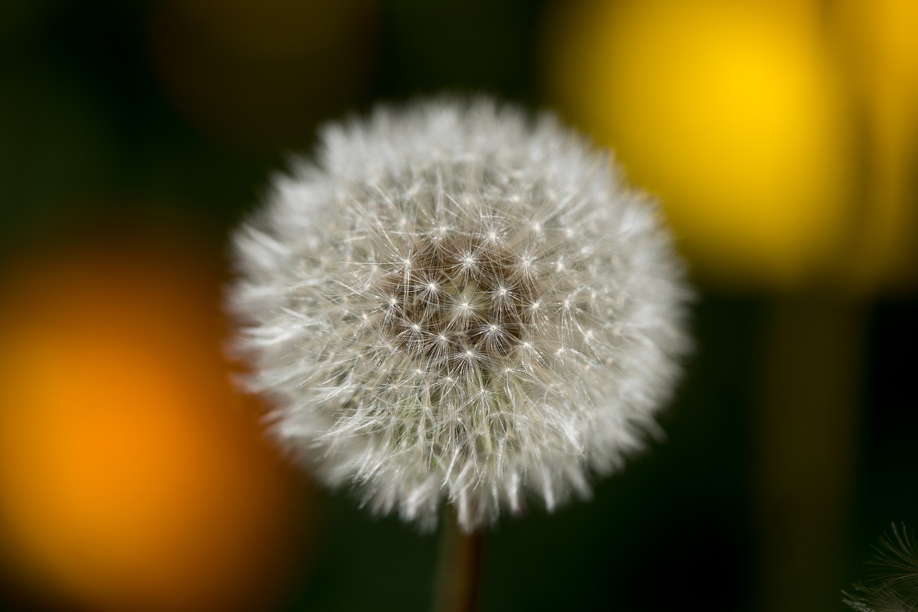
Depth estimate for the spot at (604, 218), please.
10.5 centimetres or so.
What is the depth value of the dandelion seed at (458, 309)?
I'd estimate 9.6 centimetres.
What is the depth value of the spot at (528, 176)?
The depth is 10.6 centimetres.
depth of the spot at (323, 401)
Approximately 9.8 centimetres.
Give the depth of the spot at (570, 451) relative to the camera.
I'd say 9.7 centimetres.
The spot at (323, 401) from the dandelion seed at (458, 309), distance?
About 1.6 centimetres apart.
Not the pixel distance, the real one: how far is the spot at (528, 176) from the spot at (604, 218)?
Approximately 0.9 centimetres.
